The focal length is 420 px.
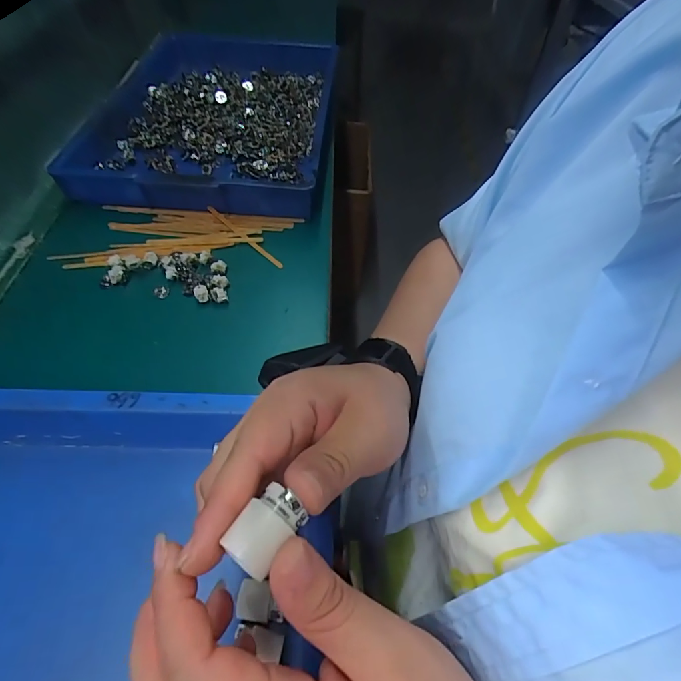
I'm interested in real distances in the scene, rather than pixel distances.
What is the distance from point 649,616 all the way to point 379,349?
0.545ft

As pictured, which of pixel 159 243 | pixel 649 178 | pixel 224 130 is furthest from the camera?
pixel 224 130

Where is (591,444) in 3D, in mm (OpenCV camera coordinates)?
(97, 40, 161)

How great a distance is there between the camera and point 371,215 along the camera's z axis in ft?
4.439

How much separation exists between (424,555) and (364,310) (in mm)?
1310

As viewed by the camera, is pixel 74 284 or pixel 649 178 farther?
pixel 74 284

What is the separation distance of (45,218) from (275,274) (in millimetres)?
275

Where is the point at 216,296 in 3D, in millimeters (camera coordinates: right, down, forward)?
(-116, -42, 390)

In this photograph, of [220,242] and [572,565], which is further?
[220,242]

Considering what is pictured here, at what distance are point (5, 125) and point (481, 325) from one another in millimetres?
1441

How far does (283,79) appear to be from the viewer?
2.159 ft

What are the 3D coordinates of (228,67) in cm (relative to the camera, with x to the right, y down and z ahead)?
(-19.4, -47.3, 72.0)

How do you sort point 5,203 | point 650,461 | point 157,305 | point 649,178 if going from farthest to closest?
1. point 5,203
2. point 157,305
3. point 650,461
4. point 649,178

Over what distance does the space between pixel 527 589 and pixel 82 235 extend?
49.7 centimetres

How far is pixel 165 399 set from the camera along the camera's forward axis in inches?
11.37

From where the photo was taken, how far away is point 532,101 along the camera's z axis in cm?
180.7

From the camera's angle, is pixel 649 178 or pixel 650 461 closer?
pixel 649 178

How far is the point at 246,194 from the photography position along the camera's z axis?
448 millimetres

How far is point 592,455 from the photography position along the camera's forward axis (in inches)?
6.27

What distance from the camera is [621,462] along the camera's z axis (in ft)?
0.505

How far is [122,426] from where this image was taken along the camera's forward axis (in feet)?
0.956

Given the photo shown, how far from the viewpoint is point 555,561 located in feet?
0.456

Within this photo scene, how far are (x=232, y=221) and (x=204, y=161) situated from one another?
126 mm
